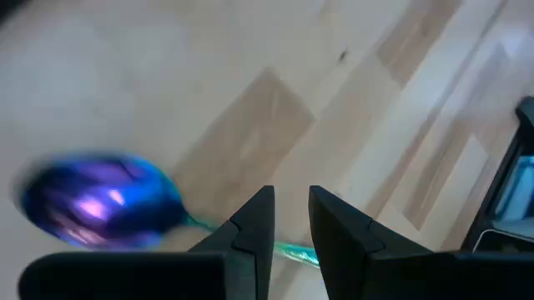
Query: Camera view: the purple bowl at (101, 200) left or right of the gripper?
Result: Left for the purple bowl at (101, 200).
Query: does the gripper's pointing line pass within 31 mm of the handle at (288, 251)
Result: Nope
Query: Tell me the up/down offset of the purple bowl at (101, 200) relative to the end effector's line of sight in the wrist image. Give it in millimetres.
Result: Jog 5 mm down.
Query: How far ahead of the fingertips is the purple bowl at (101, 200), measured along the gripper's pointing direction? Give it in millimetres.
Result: The purple bowl at (101, 200): 7 mm.
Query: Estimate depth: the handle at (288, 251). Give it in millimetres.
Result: The depth is 171 mm.
